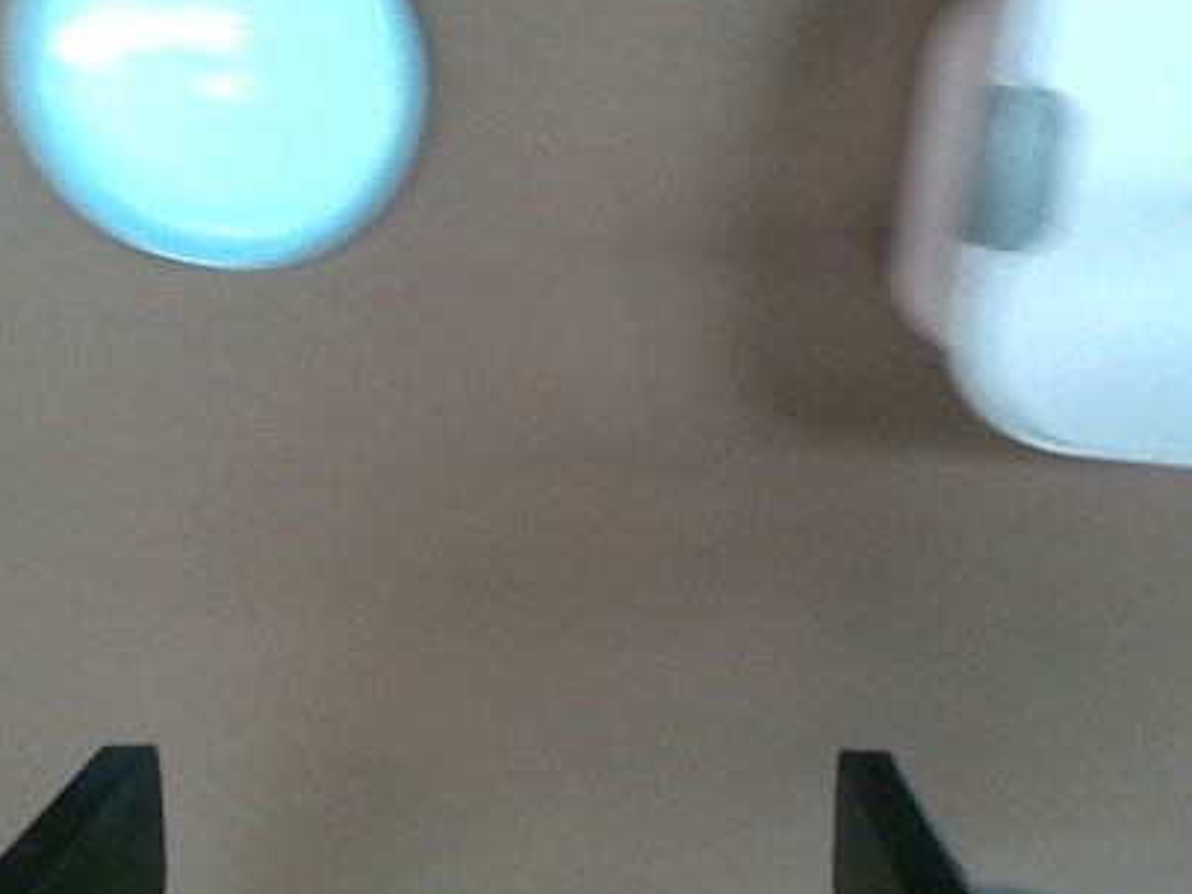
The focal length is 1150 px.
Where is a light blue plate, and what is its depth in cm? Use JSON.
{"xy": [216, 72], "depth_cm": 55.7}
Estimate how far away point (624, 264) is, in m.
0.611
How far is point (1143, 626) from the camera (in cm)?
70.2
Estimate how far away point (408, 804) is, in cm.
67.4
